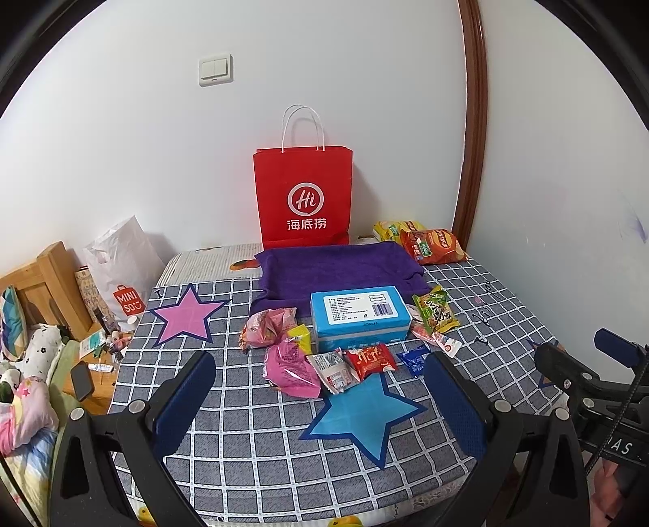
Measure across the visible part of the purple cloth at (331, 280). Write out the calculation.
True size ≈ 35.3 cm
Edge pixels: (258, 285), (424, 275)
Size in pixels = √((424 − 258)² + (285 − 275)²) = 166 px
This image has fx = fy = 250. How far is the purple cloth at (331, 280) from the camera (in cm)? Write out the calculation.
Depth = focal length × true size / size in pixels = 250 × 35.3 / 166 = 53.2 cm
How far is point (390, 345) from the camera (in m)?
0.399
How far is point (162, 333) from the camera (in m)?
0.408
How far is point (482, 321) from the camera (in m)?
0.439
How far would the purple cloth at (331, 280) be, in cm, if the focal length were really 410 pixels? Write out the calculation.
Depth = focal length × true size / size in pixels = 410 × 35.3 / 166 = 87.2 cm
